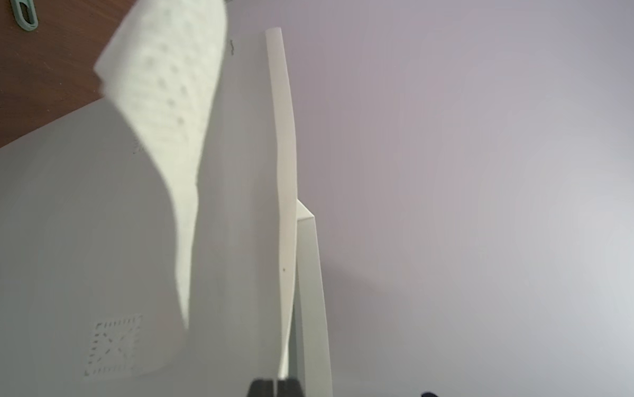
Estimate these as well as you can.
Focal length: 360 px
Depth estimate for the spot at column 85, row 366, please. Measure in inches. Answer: 4.7 inches
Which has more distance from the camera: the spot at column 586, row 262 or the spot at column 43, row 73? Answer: The spot at column 586, row 262
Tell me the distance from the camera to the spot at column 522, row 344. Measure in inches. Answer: 24.5 inches
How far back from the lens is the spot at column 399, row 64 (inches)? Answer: 25.9 inches
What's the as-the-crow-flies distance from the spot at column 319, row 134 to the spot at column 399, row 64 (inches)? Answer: 7.3 inches
